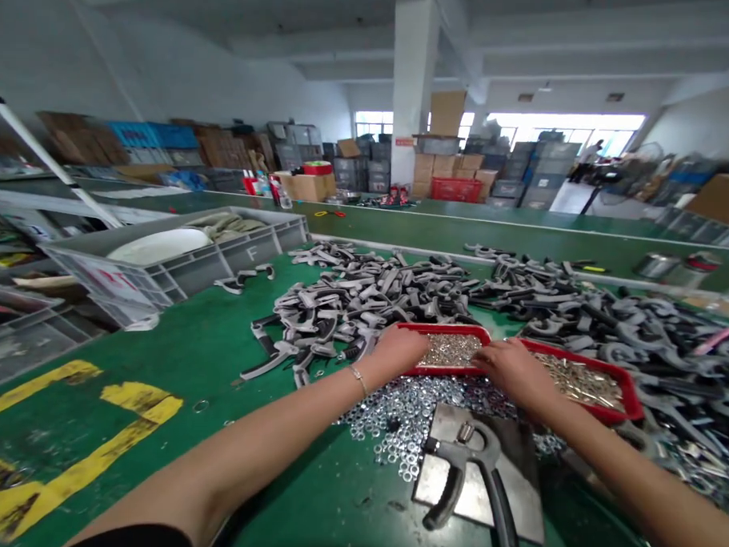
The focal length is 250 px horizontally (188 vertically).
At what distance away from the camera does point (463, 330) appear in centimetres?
48.9

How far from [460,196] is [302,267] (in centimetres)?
345.5

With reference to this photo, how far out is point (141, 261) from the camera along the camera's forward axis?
37.44 inches

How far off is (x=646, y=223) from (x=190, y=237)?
2.67m

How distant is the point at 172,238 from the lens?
3.100ft

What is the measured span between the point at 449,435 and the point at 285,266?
2.555 ft

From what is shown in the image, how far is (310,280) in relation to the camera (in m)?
0.82

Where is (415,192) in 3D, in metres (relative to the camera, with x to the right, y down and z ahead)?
(0.911, -1.867, 4.296)

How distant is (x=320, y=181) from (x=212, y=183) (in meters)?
1.11

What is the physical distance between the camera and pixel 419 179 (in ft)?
13.03

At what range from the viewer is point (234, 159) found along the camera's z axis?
268.33 inches

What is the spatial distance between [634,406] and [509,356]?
238mm

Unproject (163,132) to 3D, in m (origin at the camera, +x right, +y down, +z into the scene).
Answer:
(-1.659, -1.578, 2.468)

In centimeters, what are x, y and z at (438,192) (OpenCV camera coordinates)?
(112.1, -162.1, 367.2)

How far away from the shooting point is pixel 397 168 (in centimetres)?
429.3

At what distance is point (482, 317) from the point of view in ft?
2.02

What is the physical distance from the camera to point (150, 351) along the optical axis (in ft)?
1.90

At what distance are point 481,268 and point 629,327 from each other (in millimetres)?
501
